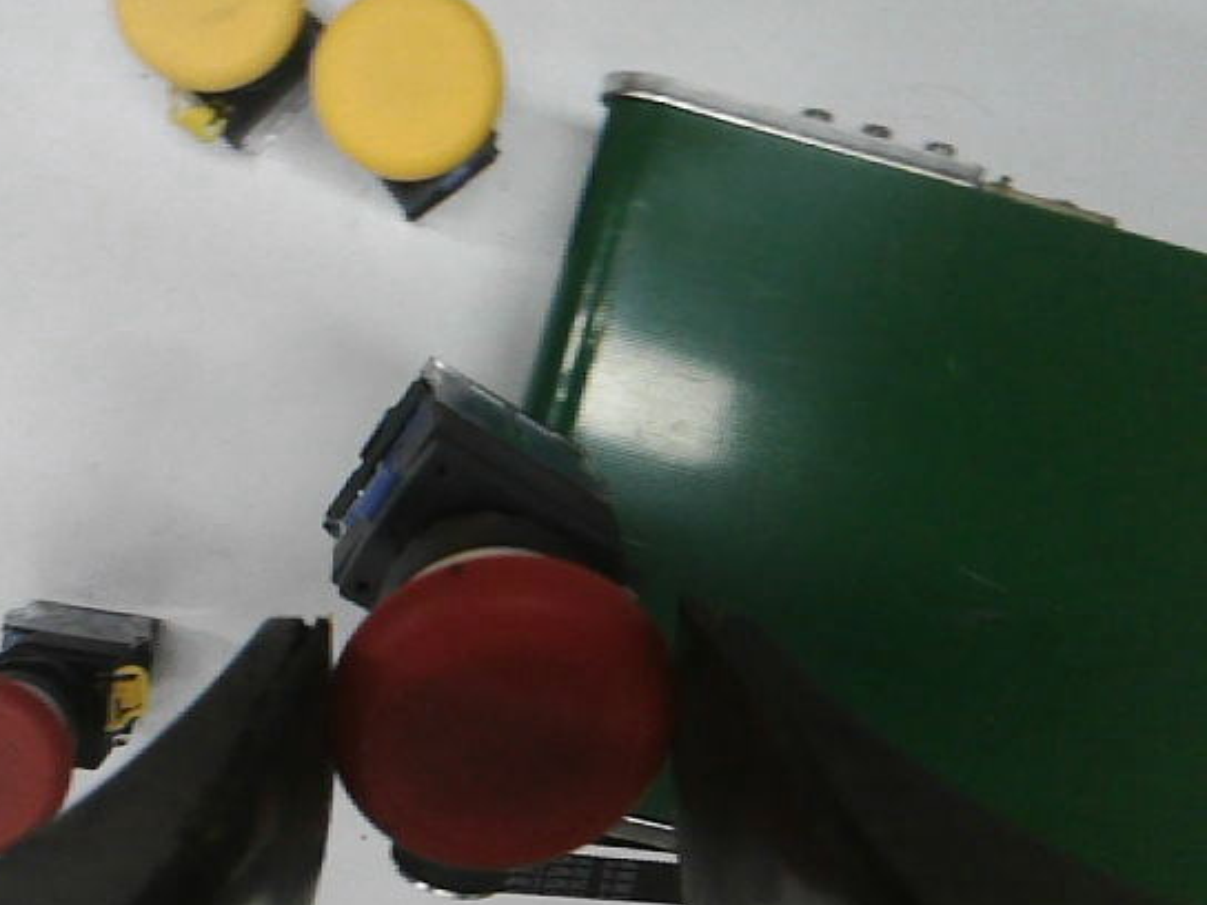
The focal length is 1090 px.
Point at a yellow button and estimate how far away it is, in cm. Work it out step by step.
Position in the image: (404, 74)
Edge pixels: (313, 80), (502, 80)
Size in the image = 502 − 313 = 189 px
Actual size ≈ 3.8 cm
Depth = focal length × actual size / size in the image = 1090 × 3.8 / 189 = 21.9 cm
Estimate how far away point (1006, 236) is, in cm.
23.5
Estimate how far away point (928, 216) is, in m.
0.234
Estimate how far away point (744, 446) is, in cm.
23.8
